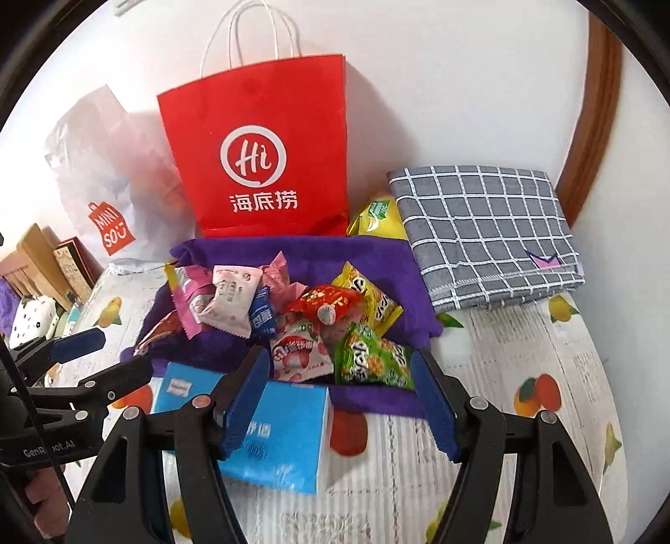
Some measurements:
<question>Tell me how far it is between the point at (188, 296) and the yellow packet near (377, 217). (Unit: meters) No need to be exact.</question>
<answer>0.26 m</answer>
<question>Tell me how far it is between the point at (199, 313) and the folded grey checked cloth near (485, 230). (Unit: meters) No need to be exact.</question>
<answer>0.39 m</answer>
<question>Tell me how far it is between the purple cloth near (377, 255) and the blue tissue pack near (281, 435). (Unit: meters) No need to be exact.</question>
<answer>0.25 m</answer>
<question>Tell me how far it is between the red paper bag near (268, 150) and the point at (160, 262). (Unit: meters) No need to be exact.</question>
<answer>0.27 m</answer>
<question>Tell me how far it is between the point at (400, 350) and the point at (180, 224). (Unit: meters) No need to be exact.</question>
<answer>0.36 m</answer>
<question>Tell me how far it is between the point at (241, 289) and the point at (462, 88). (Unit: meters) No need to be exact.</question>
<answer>0.41 m</answer>
